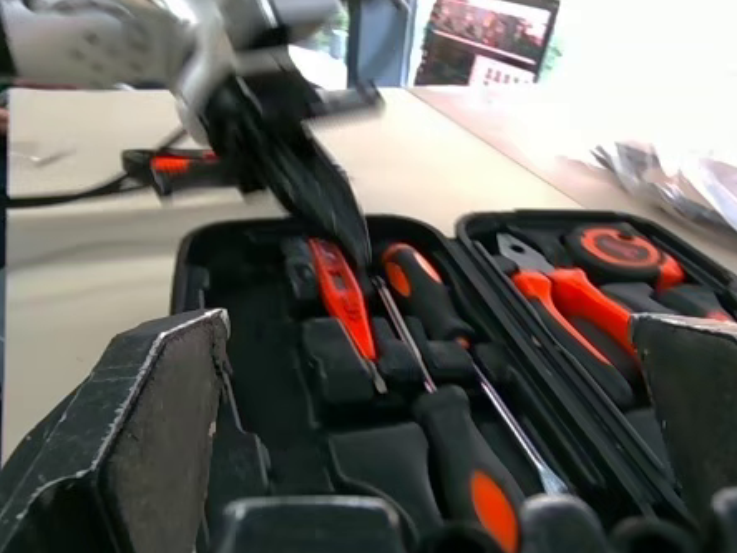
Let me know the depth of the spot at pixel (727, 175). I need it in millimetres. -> ~434 mm
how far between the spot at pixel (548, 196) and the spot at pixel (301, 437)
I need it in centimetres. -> ~32.8 cm
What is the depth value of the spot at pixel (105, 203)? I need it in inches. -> ~15.6 in
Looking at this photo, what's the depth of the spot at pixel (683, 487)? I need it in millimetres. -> ~83 mm
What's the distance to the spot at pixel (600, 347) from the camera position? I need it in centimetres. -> ~29.8 cm
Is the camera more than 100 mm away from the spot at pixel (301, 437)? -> yes
